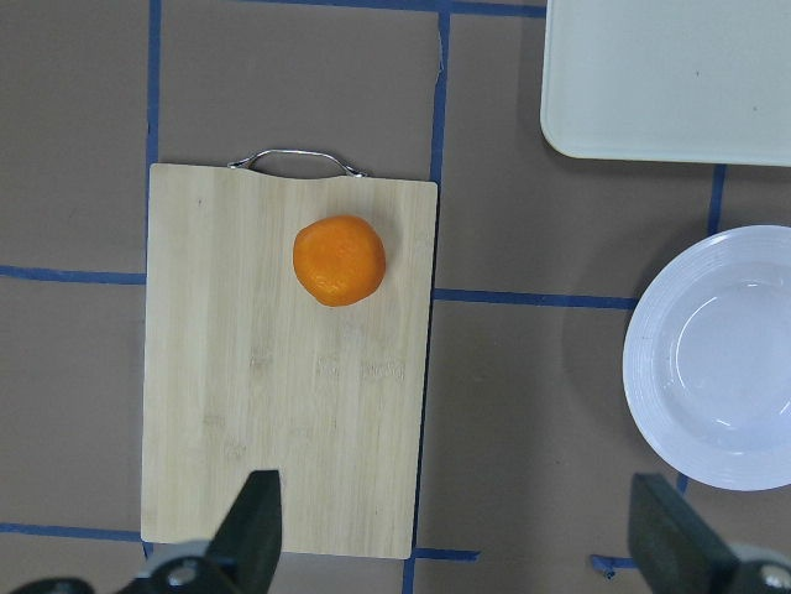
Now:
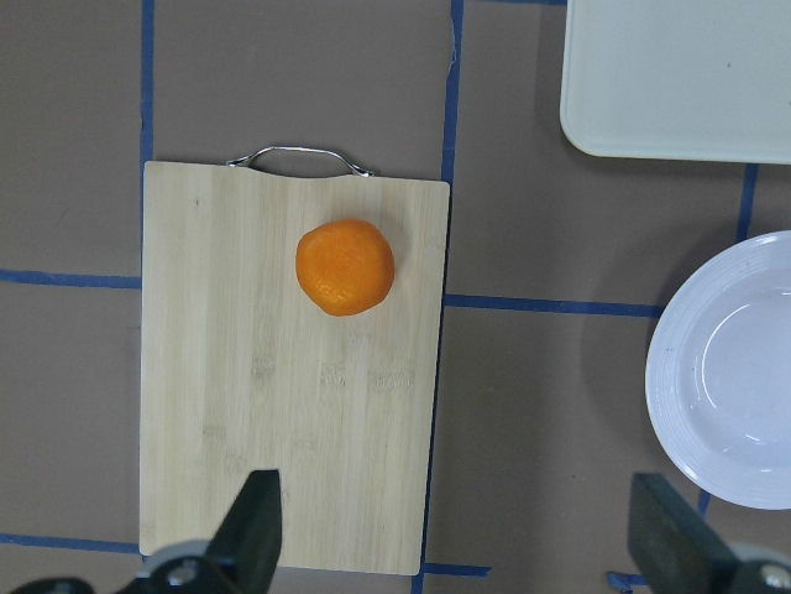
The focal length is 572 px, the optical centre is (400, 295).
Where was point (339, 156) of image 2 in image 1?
[333, 158]
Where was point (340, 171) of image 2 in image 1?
[334, 172]
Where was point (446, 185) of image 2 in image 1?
[435, 185]
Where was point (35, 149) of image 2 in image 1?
[45, 151]
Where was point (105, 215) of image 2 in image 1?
[112, 215]
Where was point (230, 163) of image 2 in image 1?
[231, 165]
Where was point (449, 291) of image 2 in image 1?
[437, 285]
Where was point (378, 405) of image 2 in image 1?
[371, 394]
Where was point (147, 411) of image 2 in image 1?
[150, 401]
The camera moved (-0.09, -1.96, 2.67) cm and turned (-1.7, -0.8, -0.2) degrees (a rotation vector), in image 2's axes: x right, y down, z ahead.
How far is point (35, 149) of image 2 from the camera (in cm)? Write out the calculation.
Same point in image 1: (45, 151)
Lens distortion: small
Without the rotation = (45, 151) rotated by (1.7, 0.8, 0.2) degrees = (54, 133)
Shift in x = 54 - 35 = 19 px
Pixels from centre = 54 - 400 = -346 px
Depth = (focal length * move right - pixels from centre * move ahead) / shift = (572 * (-0.09) - (-346) * 2.67) / 19 = (-51.48 - (-923.82)) / 19 = 872.34 / 19 = 45.9 cm
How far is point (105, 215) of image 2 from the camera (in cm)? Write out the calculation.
Same point in image 1: (112, 215)
Lens distortion: small
Without the rotation = (112, 215) rotated by (1.7, 0.8, 0.2) degrees = (121, 197)
Shift in y = 197 - 215 = -18 px
Pixels from centre = 197 - 295 = -98 px
Depth = (focal length * move down - pixels from centre * move ahead) / shift = (572 * (-1.96) - (-98) * 2.67) / (-18) = (-1121.12 - (-261.66)) / (-18) = -859.46 / (-18) = 47.7 cm
